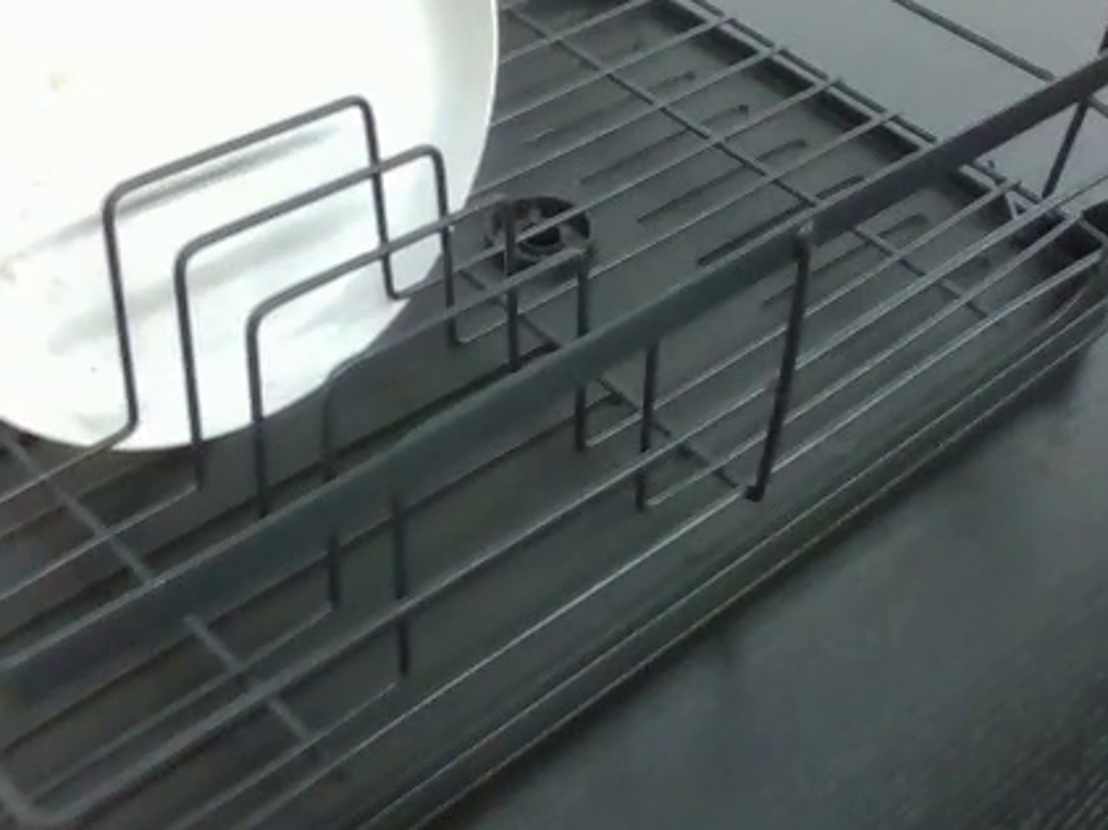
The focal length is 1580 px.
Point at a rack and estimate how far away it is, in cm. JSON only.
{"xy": [182, 684], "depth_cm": 43.1}
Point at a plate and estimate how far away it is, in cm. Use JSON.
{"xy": [72, 40], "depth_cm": 38.3}
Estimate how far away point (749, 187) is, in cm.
61.6
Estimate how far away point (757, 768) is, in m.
0.436
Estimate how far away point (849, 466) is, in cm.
51.3
